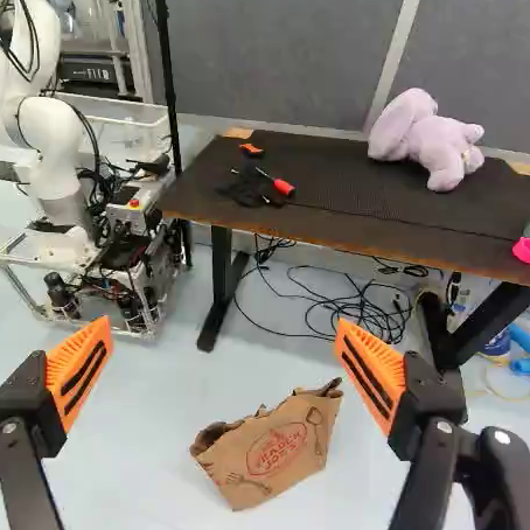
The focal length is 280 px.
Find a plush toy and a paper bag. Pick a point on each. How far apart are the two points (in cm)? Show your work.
Plush toy: at (426, 143), depth: about 72.8 cm
Paper bag: at (274, 452), depth: about 71.0 cm
Gap in the image plane: about 89.9 cm
Depth gap = 72.8 - 71.0 = 1.8 cm
Total distance = sqrt(gap in the image plane^2 + depth gap^2) = sqrt(89.9^2 + 1.8^2) = 89.9 cm
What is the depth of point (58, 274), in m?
1.089
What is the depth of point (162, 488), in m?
0.792
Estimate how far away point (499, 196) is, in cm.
71.5
